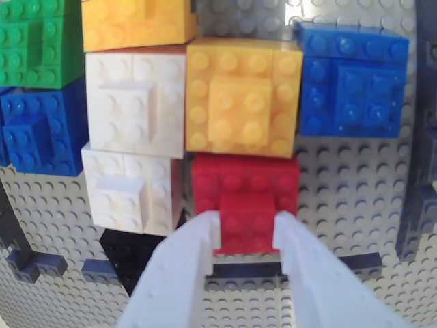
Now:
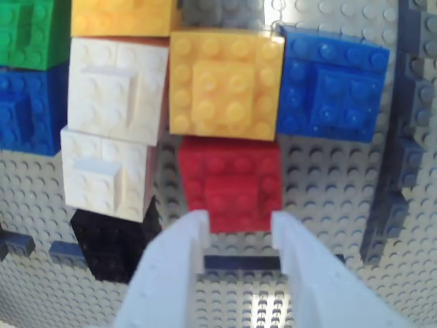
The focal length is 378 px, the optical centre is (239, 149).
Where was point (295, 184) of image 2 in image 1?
[326, 185]
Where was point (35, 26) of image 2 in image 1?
[45, 46]
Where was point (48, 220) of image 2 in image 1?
[78, 239]
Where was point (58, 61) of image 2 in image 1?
[73, 78]
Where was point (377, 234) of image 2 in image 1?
[411, 230]
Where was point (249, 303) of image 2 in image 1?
[288, 308]
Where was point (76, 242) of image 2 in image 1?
[108, 260]
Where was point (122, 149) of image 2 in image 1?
[146, 163]
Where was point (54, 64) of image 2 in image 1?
[69, 81]
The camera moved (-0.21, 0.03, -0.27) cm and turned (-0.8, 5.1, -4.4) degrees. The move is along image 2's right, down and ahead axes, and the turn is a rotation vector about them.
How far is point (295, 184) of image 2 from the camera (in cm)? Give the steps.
In image 1: (326, 185)
Lens distortion: small
With the camera's turn undone = (326, 185) rotated by (0.8, -5.1, 4.4) degrees = (288, 184)
Parallax in x = 288 - 295 = -7 px, too small to triangulate
Depth ≈ 14.8 cm
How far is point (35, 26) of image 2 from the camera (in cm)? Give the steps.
In image 1: (45, 46)
Lens distortion: too large to triangulate
Depth ≈ 9.8 cm
